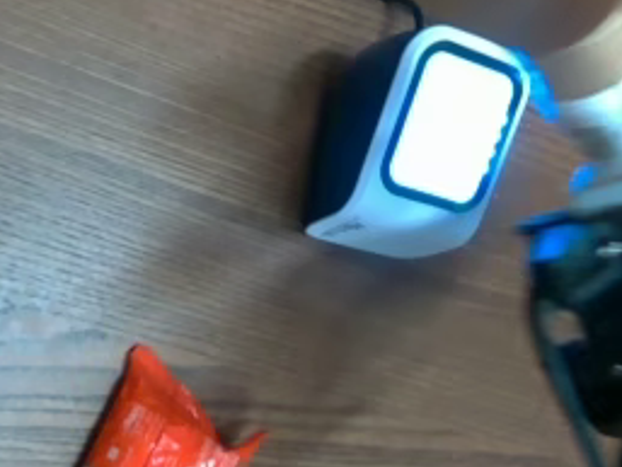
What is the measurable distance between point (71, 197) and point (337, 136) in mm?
163

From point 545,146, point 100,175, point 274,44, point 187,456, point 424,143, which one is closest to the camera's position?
point 187,456

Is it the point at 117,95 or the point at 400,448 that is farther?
the point at 400,448

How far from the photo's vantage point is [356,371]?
1.671 ft

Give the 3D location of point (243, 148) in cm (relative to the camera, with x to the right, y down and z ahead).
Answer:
(-4.2, -5.1, 47.4)

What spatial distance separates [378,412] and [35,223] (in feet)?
0.822

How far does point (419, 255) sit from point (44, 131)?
0.786ft

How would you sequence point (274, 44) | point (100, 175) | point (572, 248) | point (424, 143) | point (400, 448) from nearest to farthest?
point (572, 248)
point (100, 175)
point (424, 143)
point (274, 44)
point (400, 448)

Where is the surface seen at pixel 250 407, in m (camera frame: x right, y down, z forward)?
(-0.037, 0.103, 0.465)

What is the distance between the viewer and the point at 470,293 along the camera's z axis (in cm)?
56.6

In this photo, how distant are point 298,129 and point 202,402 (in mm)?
177

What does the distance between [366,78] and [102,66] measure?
5.95 inches

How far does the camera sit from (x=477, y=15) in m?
0.544

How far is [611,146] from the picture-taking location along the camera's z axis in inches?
14.02

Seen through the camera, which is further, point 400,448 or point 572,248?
point 400,448

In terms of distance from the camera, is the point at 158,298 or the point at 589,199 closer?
the point at 589,199

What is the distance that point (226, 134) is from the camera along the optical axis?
46.9 cm

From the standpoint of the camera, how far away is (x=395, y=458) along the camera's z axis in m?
0.522

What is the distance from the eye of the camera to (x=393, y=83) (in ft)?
1.434

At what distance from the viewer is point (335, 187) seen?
0.465 metres

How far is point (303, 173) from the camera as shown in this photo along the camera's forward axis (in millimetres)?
497

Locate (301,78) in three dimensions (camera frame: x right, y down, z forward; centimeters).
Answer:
(-0.8, -9.6, 50.1)

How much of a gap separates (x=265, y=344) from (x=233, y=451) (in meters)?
0.077
